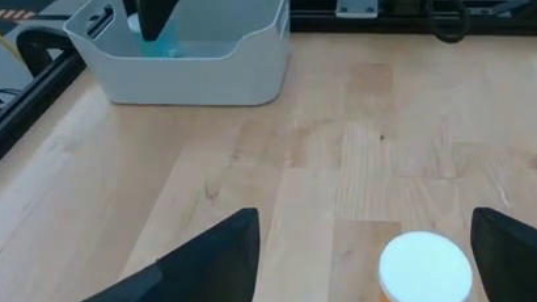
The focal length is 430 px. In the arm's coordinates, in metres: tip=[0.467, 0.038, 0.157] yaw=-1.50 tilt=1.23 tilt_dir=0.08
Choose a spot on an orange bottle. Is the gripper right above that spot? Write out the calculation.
Orange bottle: pixel (422, 296)
Spot straight below the gripper: below the picture
Error right in the picture ~ 0.030 m
Error up in the picture ~ 0.037 m
Picture right, in the arm's axes = (cos(yaw), sin(yaw)) = (cos(-1.50), sin(-1.50)) = (0.071, -0.997)
Picture up, in the arm's axes = (-sin(yaw), cos(yaw)) = (0.997, 0.071)
Move = error right * picture right + error up * picture up = 0.030 * (0.071, -0.997) + 0.037 * (0.997, 0.071) = (0.039, -0.027) m
Goal = tip + move = (0.467, 0.038) + (0.039, -0.027) = (0.506, 0.011) m
Length of the move = sqrt(0.039**2 + (-0.027)**2) = 0.047 m
Lined up (within 0.02 m)? 0.047 >= 0.02, so no
